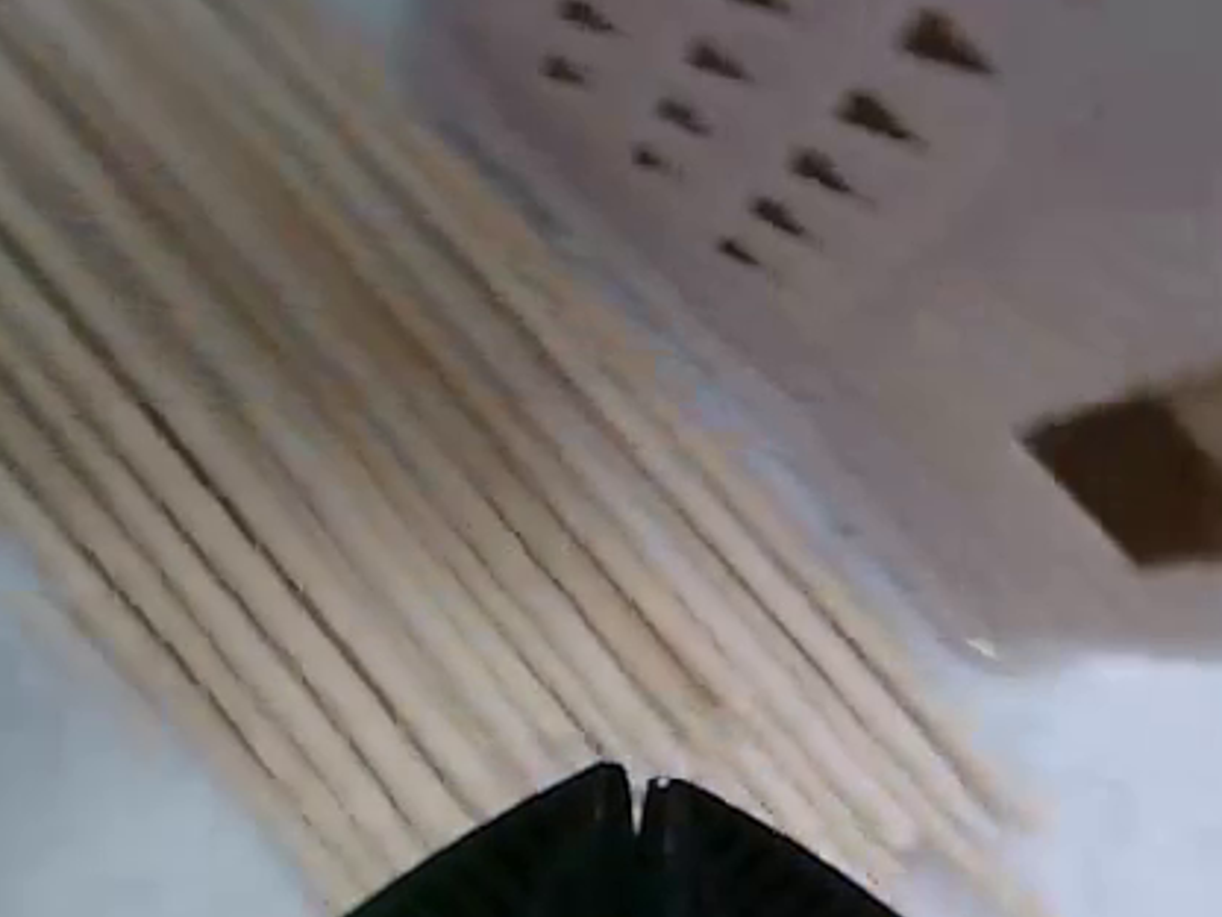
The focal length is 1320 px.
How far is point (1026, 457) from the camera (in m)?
0.158
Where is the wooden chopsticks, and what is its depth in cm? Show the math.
Location: (301, 386)
Edge pixels: (153, 689), (589, 295)
Span in pixels = √((589 - 153)² + (689 - 295)²) = 588 px
Real span ≈ 8.3 cm
Depth = focal length × real span / span in pixels = 1320 × 8.3 / 588 = 18.6 cm
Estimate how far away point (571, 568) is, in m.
0.196
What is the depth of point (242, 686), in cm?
18.5
